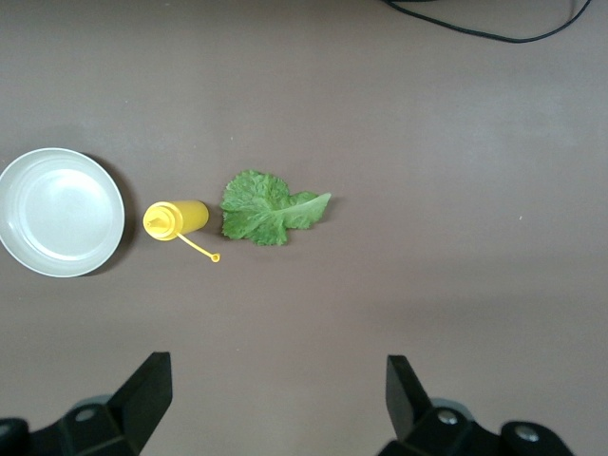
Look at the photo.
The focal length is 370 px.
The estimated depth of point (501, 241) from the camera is 59.6 cm.
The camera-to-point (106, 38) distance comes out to 55.1 cm.
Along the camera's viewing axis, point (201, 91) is 56.2 cm out.
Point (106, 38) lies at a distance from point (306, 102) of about 31.6 cm.
